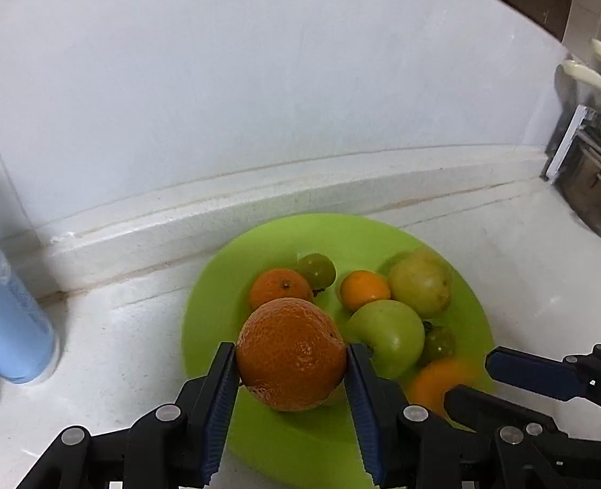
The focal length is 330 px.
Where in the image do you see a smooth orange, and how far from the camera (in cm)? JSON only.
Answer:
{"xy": [437, 379], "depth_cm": 16.5}

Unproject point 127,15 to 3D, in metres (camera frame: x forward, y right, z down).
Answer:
(0.134, -0.095, -0.132)

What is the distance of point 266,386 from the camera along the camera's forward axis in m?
0.095

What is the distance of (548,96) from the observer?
359 millimetres

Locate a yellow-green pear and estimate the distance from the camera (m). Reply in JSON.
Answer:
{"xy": [421, 279], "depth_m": 0.209}

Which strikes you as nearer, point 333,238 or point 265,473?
point 265,473

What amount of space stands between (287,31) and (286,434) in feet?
0.813

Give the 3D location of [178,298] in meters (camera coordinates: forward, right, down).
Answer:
(0.234, -0.092, 0.040)

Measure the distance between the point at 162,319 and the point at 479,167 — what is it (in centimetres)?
39.5

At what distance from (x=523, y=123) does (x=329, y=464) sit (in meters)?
0.489

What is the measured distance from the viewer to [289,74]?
0.690ft

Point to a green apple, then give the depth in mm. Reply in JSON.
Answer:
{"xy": [389, 336], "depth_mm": 177}

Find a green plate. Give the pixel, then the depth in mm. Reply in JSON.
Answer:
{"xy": [209, 301], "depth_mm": 214}

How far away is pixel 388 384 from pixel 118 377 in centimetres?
18.1

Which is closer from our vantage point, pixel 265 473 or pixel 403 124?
pixel 265 473

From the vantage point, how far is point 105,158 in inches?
7.41

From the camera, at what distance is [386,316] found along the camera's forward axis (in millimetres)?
181

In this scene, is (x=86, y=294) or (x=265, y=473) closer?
(x=265, y=473)

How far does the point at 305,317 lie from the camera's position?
0.106 m

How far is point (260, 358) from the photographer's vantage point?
96mm

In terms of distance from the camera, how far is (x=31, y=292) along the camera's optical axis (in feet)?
0.660
